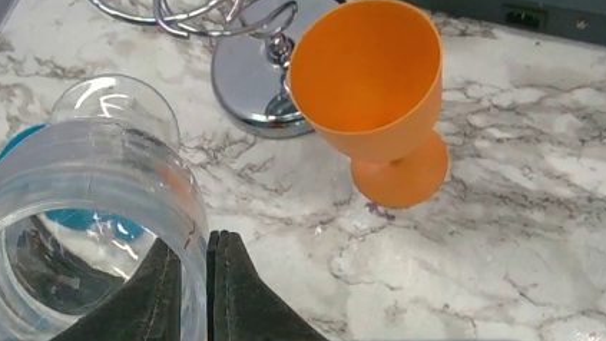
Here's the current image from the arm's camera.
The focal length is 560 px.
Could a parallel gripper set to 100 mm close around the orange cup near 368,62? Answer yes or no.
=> Yes.
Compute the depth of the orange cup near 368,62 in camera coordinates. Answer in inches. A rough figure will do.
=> 14 in.
